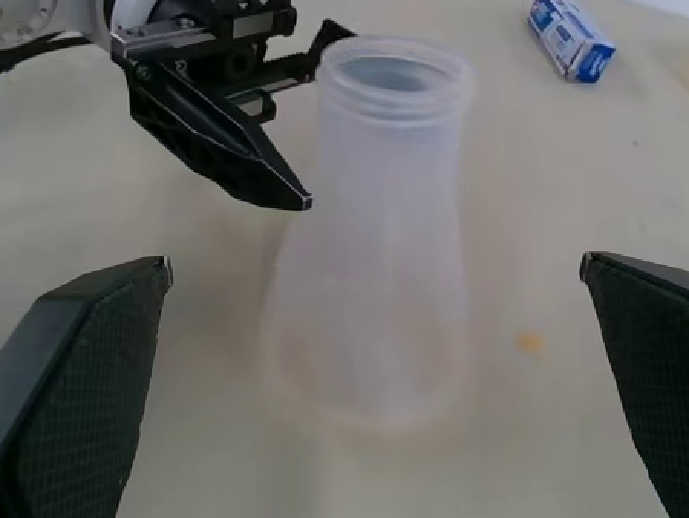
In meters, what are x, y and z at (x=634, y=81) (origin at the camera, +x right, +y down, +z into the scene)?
(0.246, -0.150, 0.501)

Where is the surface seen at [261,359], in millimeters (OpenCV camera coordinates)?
(-34, 41, 247)

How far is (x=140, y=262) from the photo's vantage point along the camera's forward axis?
9.9 centimetres

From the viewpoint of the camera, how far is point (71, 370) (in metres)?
0.07

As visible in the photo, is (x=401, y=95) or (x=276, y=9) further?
(x=276, y=9)

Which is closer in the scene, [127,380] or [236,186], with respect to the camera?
[127,380]

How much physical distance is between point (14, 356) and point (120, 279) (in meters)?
0.02

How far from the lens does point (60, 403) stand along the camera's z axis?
0.209 ft

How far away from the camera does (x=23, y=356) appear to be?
0.07m

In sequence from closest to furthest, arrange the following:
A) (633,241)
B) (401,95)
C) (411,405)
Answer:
(401,95), (411,405), (633,241)

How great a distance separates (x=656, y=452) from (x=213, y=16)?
7.84 inches

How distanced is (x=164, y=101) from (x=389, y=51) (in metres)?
0.08

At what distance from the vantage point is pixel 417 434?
0.23 meters

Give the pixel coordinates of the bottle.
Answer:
[375,242]

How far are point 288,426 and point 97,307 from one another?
163 millimetres

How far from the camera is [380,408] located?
234 millimetres

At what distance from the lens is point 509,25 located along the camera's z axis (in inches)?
22.88

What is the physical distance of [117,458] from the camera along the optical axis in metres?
0.08
